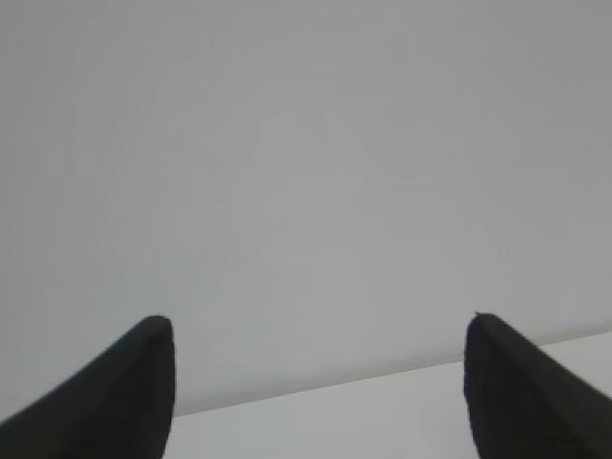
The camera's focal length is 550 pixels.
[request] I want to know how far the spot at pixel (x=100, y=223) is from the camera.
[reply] 0.520 m
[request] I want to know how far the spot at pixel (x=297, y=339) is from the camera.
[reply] 0.613 m
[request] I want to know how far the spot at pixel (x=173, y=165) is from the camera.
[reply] 0.509 m
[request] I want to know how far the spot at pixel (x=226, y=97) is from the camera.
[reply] 0.491 m
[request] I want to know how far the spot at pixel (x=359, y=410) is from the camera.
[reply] 0.593 m
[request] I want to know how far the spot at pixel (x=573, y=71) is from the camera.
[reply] 0.537 m
